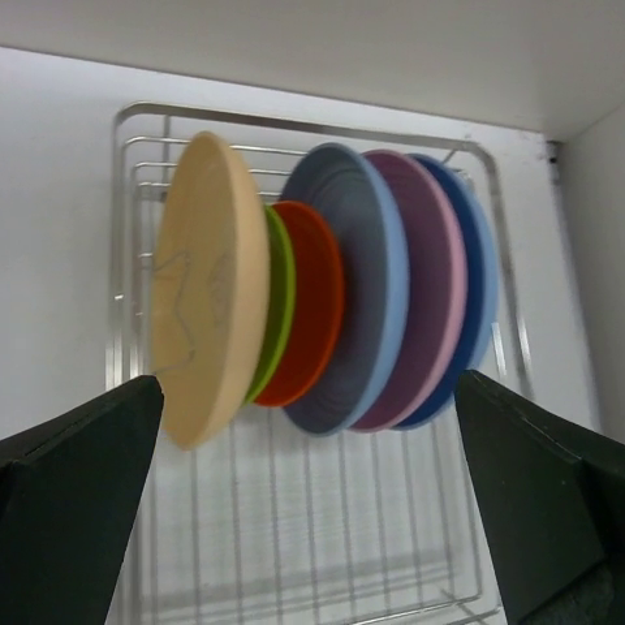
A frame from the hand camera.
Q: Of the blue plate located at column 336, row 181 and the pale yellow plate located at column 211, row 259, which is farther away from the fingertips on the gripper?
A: the blue plate
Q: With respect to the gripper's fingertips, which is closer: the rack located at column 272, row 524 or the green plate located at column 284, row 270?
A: the green plate
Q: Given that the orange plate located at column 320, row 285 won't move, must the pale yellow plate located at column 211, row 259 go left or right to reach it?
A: right
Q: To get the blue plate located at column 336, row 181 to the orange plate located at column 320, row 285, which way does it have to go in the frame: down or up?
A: down
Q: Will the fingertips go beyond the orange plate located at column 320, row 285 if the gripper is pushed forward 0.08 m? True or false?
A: false
